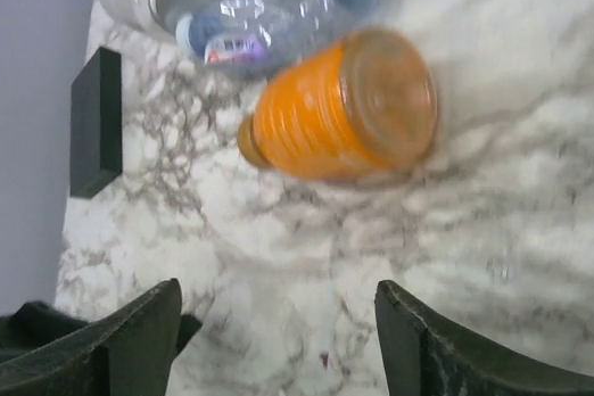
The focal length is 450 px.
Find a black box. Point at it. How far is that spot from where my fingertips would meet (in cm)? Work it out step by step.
Where the fingertips would meet: pixel (277, 292), depth: about 14.9 cm
Black box: pixel (98, 85), depth: about 51.3 cm
Ahead = object depth - fingertip depth = 51.3 - 14.9 = 36.4 cm
Right of the fingertips: about -22.2 cm
Down from the fingertips: about -19.1 cm
Distance = sqrt(ahead^2 + right^2 + down^2) = sqrt(36.4^2 + (-22.2)^2 + (-19.1)^2) = 46.7 cm
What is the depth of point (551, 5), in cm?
19.1
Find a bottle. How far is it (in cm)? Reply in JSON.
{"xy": [351, 114], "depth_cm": 18.4}
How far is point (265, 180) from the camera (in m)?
0.318
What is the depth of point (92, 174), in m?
0.498
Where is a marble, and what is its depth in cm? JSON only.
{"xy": [522, 233], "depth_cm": 19.1}
